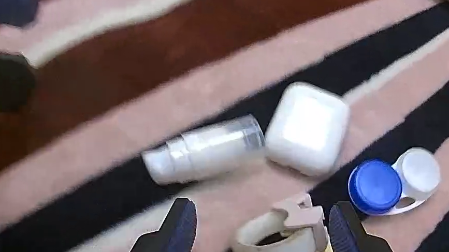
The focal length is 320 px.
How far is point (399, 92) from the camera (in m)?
0.212
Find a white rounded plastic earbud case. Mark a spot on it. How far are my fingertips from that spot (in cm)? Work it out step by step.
Where the fingertips would meet: at (261, 215), depth ≈ 12.9 cm
White rounded plastic earbud case: at (307, 130), depth ≈ 17.2 cm
Forward = object depth - fingertip depth = 17.2 - 12.9 = 4.3 cm
Right of the fingertips ≈ 2.5 cm
Down from the fingertips ≈ -3.5 cm
Total distance = √(forward² + right² + down²) = √(4.3² + 2.5² + (-3.5)²) = 6.1 cm
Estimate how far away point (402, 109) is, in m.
0.204
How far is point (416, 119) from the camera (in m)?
0.202
